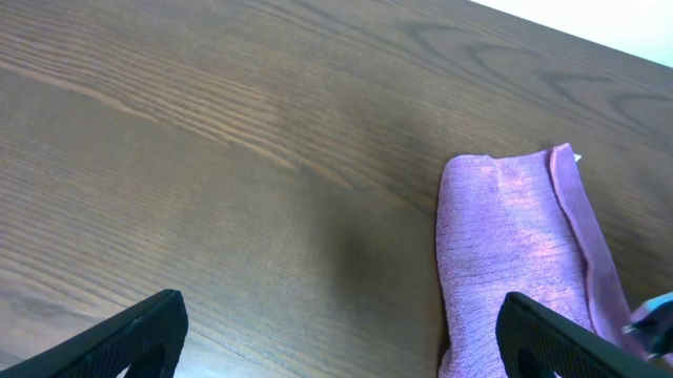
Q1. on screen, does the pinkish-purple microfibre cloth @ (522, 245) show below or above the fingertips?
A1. above

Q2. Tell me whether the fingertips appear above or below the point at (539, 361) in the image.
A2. above

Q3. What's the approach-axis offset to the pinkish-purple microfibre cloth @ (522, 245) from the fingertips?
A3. about 0.220 m

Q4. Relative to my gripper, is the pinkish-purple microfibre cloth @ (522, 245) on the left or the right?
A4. right

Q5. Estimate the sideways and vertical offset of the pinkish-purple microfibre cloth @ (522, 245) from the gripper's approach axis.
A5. right: 0.190 m, then down: 0.135 m

